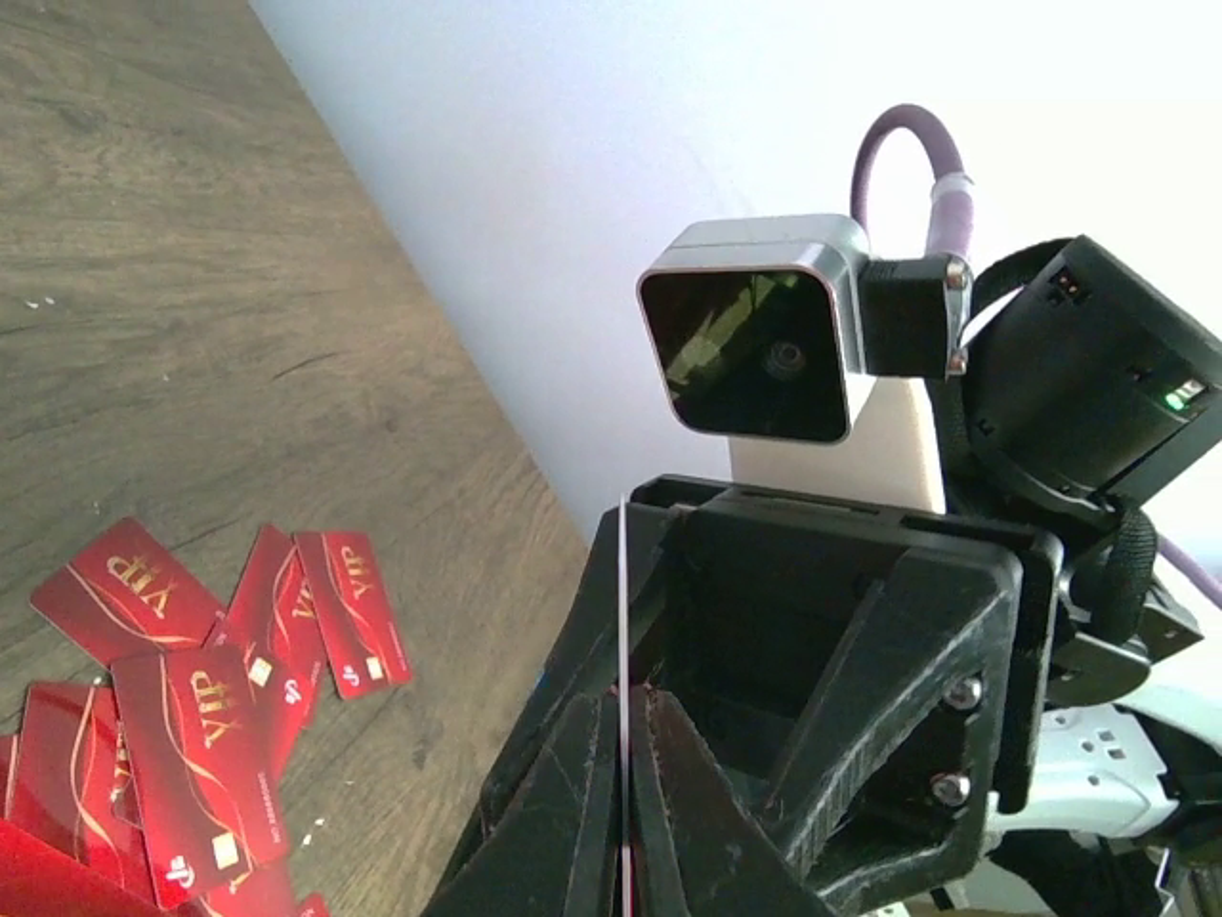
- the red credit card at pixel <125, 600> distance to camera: 11.1 in
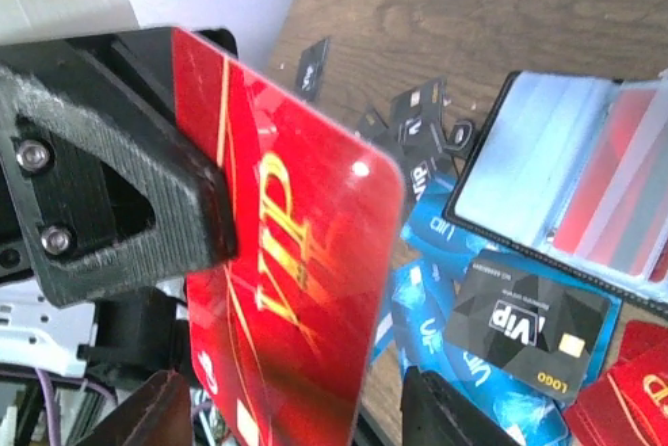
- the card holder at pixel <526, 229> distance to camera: 11.3 in
